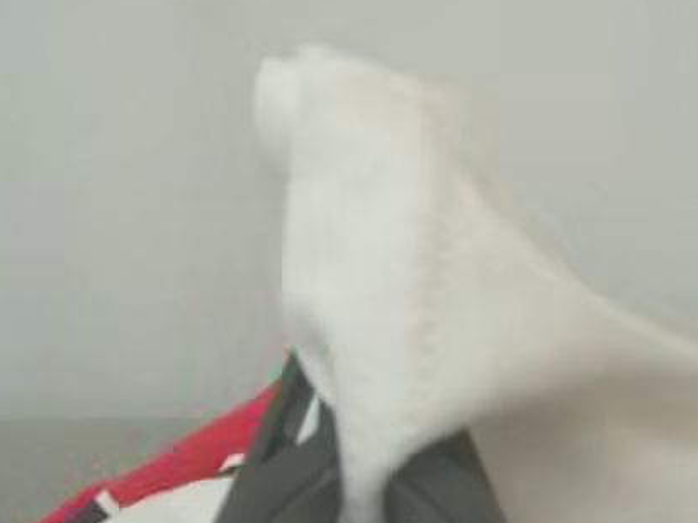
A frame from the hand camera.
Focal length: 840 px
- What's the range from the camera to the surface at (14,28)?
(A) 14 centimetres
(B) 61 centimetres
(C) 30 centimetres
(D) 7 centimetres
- B
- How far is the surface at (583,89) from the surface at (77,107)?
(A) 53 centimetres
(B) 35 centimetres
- B
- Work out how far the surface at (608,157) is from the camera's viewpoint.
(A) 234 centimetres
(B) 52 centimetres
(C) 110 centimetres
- B
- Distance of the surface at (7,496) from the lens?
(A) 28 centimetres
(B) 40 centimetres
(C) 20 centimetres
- B
